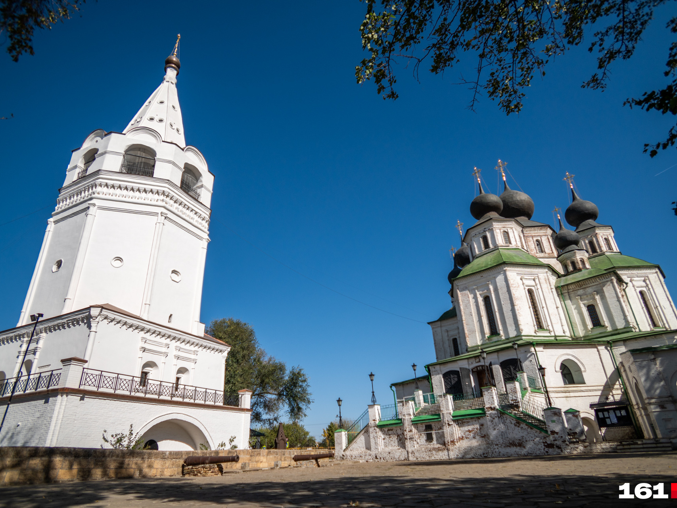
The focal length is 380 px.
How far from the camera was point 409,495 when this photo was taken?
5166mm

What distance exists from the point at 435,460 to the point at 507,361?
8682 millimetres

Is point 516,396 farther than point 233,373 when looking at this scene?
No

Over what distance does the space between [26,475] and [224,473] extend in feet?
18.5

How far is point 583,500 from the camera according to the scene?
4.14m

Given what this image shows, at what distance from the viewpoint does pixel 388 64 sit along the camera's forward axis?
5956mm

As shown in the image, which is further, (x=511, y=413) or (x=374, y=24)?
(x=511, y=413)

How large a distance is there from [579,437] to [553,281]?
15.4 meters

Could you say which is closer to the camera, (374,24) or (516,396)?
(374,24)

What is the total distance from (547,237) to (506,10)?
3138 cm

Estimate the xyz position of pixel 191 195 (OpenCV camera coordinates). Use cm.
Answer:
(-899, -358, 2314)

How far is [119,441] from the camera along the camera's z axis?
1328cm

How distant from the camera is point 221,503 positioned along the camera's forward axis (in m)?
4.87

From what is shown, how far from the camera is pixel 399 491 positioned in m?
5.63

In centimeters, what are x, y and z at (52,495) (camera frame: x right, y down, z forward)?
(-440, 371, 585)

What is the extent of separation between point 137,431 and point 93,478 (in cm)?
665

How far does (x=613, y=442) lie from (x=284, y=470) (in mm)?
12883

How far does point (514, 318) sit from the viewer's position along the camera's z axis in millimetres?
24110

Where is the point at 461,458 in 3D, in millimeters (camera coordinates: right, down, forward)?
(5239, 8717, 15867)

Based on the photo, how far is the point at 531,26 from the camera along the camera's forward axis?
5.78 metres

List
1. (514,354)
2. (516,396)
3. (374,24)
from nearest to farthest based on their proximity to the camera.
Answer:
(374,24) → (516,396) → (514,354)

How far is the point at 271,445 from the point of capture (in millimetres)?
34049

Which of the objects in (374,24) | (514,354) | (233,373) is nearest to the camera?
(374,24)
